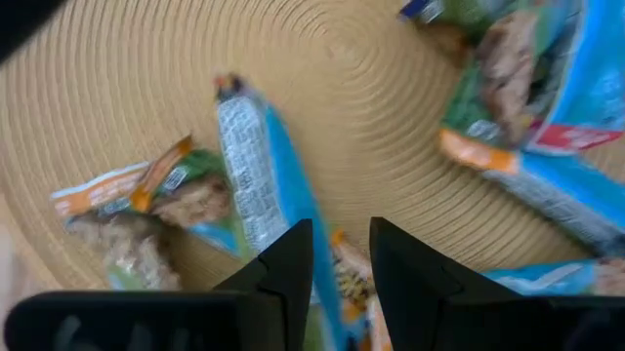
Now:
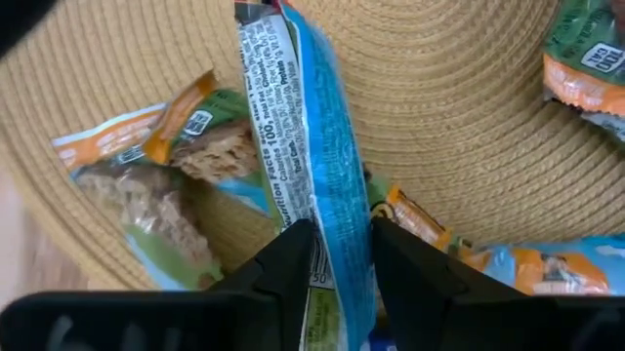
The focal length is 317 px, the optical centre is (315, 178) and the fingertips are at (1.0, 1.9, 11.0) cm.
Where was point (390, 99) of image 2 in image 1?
[334, 158]
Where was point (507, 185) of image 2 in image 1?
[430, 227]
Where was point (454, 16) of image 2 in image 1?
[381, 95]
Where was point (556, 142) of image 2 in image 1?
[466, 192]
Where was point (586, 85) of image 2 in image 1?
[476, 149]
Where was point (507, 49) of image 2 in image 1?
[422, 120]
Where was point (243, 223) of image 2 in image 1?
[211, 263]
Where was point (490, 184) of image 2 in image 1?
[417, 227]
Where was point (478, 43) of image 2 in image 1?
[400, 115]
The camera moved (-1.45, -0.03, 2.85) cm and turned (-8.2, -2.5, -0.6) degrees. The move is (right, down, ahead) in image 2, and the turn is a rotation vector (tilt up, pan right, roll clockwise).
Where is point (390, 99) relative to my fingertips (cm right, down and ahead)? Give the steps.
In image 1: (334, 158)
Lens distortion: small
With the camera's turn undone = (334, 158) rotated by (8.2, 2.5, 0.6) degrees = (349, 112)
Disparity in x = 349 - 390 = -41 px
Pixels from centre = 349 - 315 = 34 px
Depth = (focal length * move right - pixels from centre * move ahead) / disparity = (317 * (-1.45) - 34 * 2.85) / (-41) = (-459.65 - 96.9) / (-41) = -556.55 / (-41) = 13.6 cm
Right of the camera = (x - centre x) * depth / focal length = (390 - 315) * 13.6 / 317 = 3.2 cm
Down from the camera = (y - centre y) * depth / focal length = (99 - 178) * 13.6 / 317 = -3.4 cm
Offset = (right, down, depth) - fingertips = (3.2, -3.4, 13.6) - (1.0, 1.9, 11.0) = (2.2, -5.3, 2.6) cm
Is that point where the fingertips would close? no
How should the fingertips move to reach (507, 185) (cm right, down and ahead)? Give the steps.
In image 1: (430, 227)
Lens distortion: small
With the camera's turn undone = (430, 227) rotated by (8.2, 2.5, 0.6) degrees = (444, 183)
Disparity in x = 444 - 507 = -63 px
Pixels from centre = 444 - 315 = 129 px
Depth = (focal length * move right - pixels from centre * move ahead) / disparity = (317 * (-1.45) - 129 * 2.85) / (-63) = (-459.65 - 367.65) / (-63) = -827.3 / (-63) = 13.1 cm
Right of the camera = (x - centre x) * depth / focal length = (507 - 315) * 13.1 / 317 = 7.9 cm
Down from the camera = (y - centre y) * depth / focal length = (185 - 178) * 13.1 / 317 = 0.3 cm
Offset = (right, down, depth) - fingertips = (7.9, 0.3, 13.1) - (1.0, 1.9, 11.0) = (6.9, -1.6, 2.1) cm
Is that point where the fingertips would close? no
